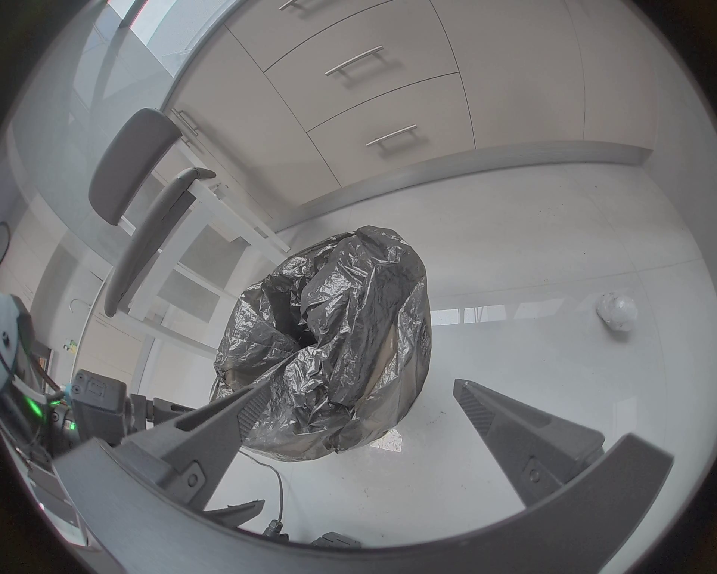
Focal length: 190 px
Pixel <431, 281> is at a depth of 16.8 inches.
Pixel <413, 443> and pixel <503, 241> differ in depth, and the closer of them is pixel <413, 443>.
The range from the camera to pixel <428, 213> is 21.4 inches.
